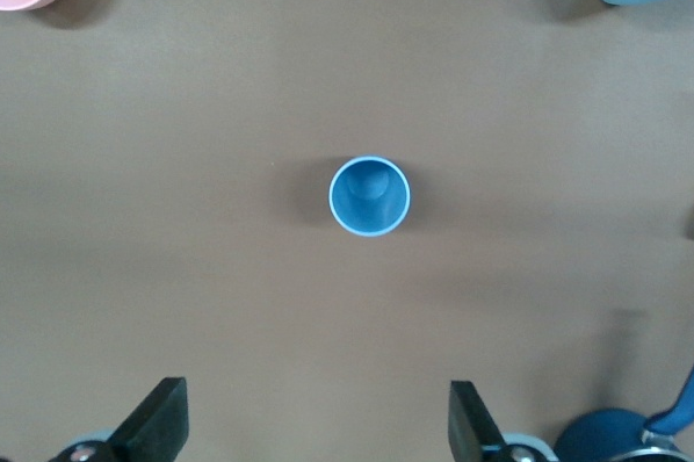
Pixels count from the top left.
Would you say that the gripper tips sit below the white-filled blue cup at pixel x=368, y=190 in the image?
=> Yes.
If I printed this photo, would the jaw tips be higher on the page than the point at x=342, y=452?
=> Yes.
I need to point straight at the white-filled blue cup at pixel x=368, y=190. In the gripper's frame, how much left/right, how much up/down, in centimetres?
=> Right: 3.4 centimetres and up: 6.0 centimetres.
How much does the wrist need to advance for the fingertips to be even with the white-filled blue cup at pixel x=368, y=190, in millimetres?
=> 384 millimetres.
